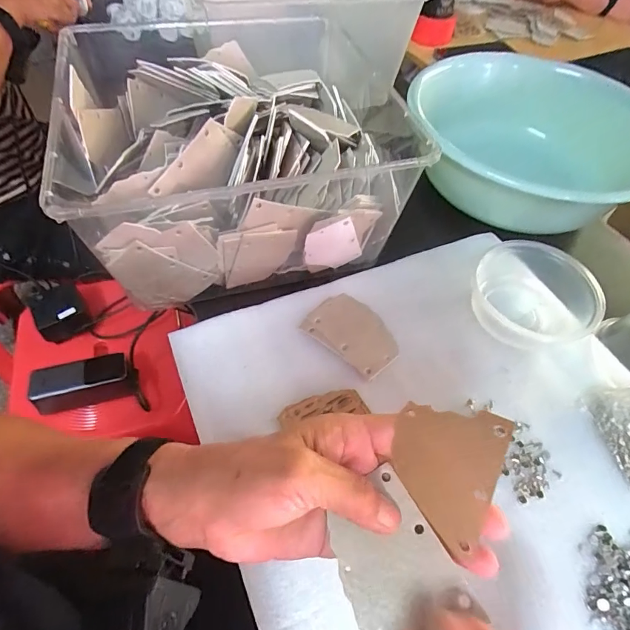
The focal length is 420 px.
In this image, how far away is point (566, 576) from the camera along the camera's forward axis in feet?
0.937

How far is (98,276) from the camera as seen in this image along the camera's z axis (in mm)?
795

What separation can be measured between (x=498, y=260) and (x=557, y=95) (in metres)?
0.306

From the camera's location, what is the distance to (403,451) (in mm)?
230

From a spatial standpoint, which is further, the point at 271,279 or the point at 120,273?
the point at 271,279

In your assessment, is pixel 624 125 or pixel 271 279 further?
pixel 624 125

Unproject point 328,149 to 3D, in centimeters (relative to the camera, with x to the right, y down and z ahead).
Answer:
(1.4, -17.2, 43.2)

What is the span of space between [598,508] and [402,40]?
0.588 metres

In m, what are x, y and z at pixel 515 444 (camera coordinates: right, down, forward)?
(0.161, 0.104, 0.335)

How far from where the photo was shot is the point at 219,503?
0.204 meters

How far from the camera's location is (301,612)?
267 millimetres

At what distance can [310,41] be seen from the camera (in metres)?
0.554

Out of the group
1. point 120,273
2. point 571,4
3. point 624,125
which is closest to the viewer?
point 120,273

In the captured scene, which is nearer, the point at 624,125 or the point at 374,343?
the point at 374,343

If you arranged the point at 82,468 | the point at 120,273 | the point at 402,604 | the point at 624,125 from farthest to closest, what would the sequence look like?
the point at 624,125 > the point at 120,273 > the point at 82,468 > the point at 402,604

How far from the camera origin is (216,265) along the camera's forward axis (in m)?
0.376

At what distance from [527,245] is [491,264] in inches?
1.43

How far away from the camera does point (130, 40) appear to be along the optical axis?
79.3 cm

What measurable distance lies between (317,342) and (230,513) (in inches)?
7.79

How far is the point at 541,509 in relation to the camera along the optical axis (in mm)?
308

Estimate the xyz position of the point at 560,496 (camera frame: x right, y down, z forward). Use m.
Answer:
(0.185, 0.137, 0.314)

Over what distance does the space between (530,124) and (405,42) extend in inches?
8.15

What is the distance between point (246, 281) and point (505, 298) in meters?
0.269
